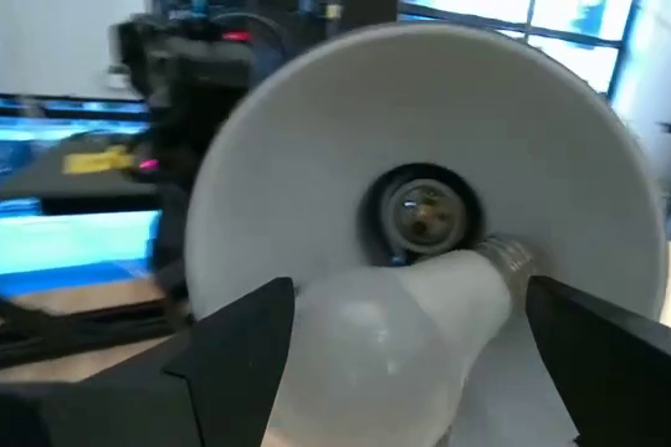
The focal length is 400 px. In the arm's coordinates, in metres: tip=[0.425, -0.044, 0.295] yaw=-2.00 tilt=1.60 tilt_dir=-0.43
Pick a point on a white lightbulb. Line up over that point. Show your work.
White lightbulb: pixel (380, 335)
Spot straight below the gripper: below the image
Error right in the image: about -0.008 m
Error up in the image: about -0.004 m
Image right, in the arm's axes = (cos(yaw), sin(yaw)) = (cos(-2.00), sin(-2.00)) = (-0.416, -0.909)
Image up, in the arm's axes = (-sin(yaw), cos(yaw)) = (0.909, -0.416)
Move = error right * image right + error up * image up = -0.008 * (-0.416, -0.909) + (-0.004) * (0.909, -0.416) = (0.000, 0.009) m
Target = tip + move = (0.425, -0.044) + (0.000, 0.009) = (0.425, -0.035) m
Distance to move = sqrt(0.000^2 + 0.009^2) = 0.009 m
Lined up before the move (within 0.02 m)? 0.009 < 0.02, so yes
